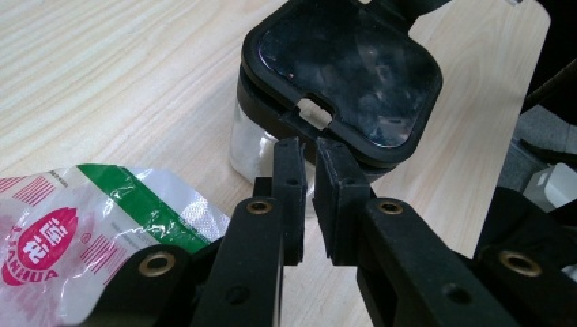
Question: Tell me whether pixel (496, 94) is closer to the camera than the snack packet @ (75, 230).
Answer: no

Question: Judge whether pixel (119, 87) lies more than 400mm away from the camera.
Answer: no

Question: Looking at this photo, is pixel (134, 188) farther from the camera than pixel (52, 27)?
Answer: no

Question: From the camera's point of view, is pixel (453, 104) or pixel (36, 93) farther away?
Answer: Of the two, pixel (36, 93) and pixel (453, 104), the farther is pixel (453, 104).

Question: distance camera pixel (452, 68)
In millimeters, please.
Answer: Along the camera's viewing axis, pixel (452, 68) is 277mm out.

